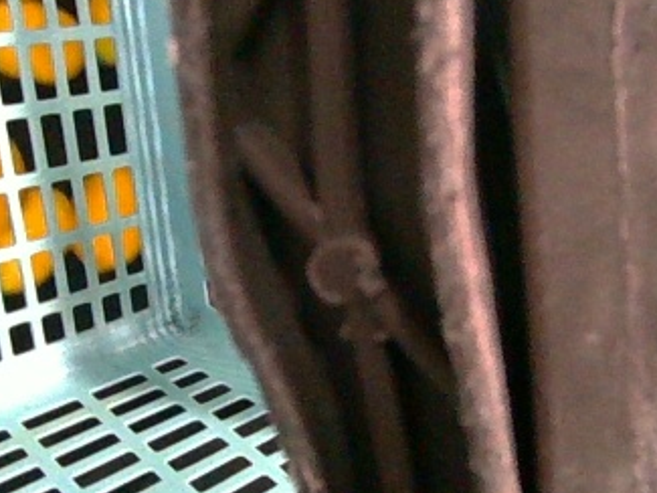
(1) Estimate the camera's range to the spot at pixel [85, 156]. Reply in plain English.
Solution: About 35.1 cm.
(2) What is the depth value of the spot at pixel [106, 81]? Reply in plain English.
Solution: Roughly 35.0 cm.
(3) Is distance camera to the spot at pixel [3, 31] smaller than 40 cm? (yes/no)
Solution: Yes.
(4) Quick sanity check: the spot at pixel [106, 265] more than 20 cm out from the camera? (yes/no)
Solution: Yes.
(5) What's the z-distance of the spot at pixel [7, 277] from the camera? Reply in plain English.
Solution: Estimated at 33.9 cm.
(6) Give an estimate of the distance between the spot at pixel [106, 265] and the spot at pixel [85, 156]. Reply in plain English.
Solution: Somewhere around 5.0 cm.
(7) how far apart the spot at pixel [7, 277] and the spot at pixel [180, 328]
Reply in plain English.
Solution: Around 8.3 cm.
